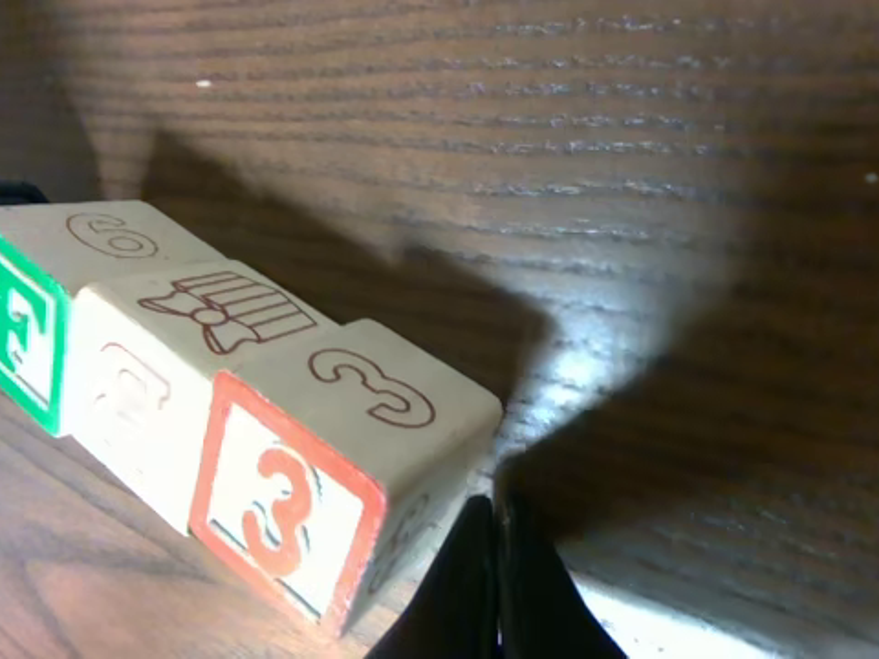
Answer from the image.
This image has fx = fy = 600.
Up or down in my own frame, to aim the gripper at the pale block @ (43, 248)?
up
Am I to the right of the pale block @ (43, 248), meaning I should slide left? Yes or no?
yes
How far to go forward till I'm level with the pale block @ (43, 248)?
1.9 cm
